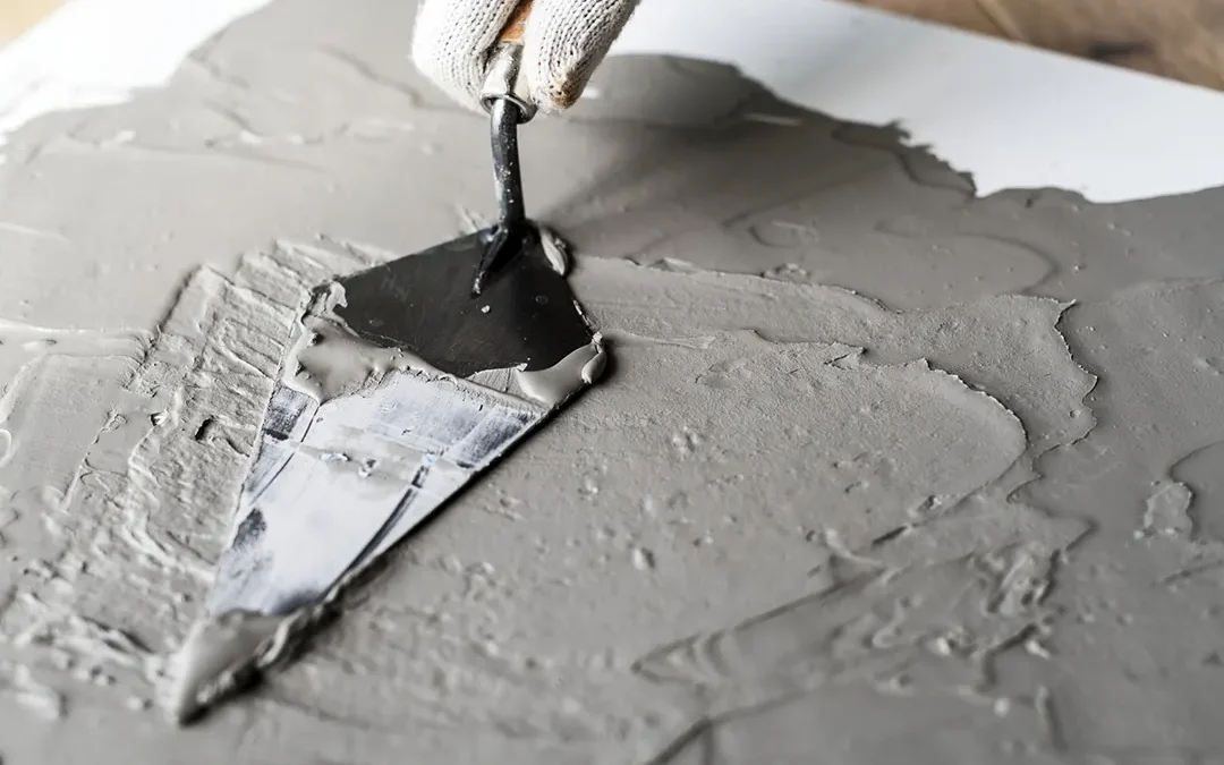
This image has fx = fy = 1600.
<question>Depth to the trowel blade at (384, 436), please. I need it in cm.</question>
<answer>42.0 centimeters</answer>
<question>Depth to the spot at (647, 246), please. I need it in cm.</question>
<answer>48.5 centimeters</answer>
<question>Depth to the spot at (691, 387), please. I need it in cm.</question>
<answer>43.5 centimeters</answer>
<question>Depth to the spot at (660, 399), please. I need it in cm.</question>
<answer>43.2 centimeters</answer>
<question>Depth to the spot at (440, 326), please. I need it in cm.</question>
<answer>45.3 centimeters</answer>
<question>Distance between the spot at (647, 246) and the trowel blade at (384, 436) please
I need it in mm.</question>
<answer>111 millimeters</answer>
